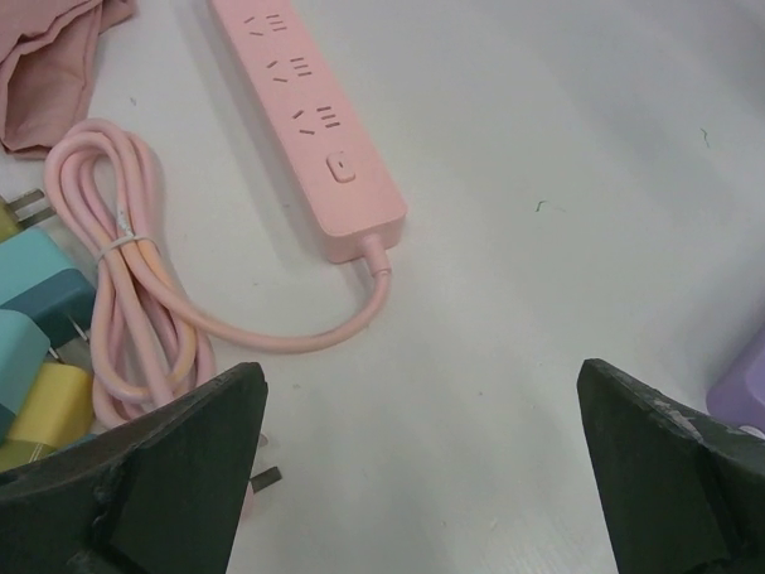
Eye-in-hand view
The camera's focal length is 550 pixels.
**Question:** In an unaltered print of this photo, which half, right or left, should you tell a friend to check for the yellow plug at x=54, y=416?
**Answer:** left

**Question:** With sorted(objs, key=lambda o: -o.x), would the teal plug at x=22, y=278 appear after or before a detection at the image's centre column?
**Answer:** after

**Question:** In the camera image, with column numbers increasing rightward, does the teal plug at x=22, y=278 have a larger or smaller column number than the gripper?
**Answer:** smaller

